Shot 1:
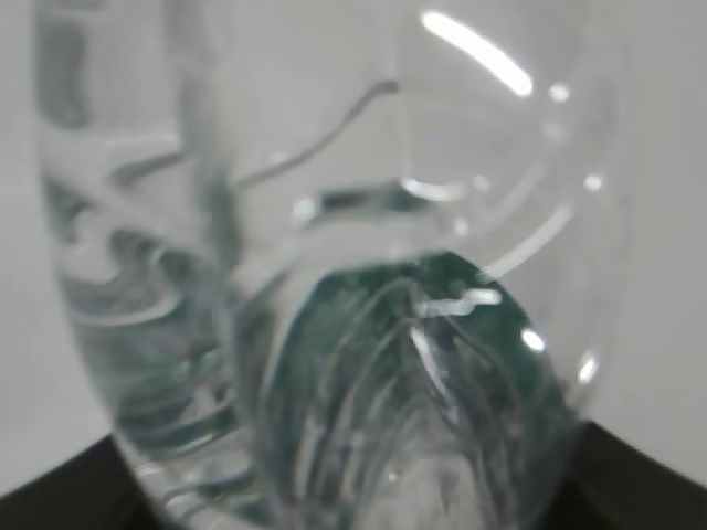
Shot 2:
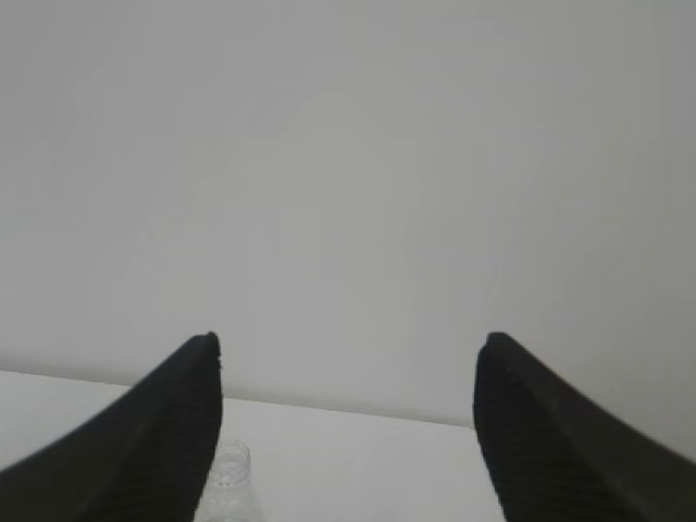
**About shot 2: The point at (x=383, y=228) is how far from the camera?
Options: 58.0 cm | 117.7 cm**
58.0 cm

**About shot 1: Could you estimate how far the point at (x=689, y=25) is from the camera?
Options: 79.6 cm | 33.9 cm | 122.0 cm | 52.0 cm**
33.9 cm

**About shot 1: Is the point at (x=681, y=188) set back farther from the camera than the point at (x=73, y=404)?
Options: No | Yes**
Yes

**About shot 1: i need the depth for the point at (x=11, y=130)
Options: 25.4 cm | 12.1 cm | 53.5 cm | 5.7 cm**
25.4 cm

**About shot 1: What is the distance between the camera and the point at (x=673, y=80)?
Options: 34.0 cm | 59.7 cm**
34.0 cm

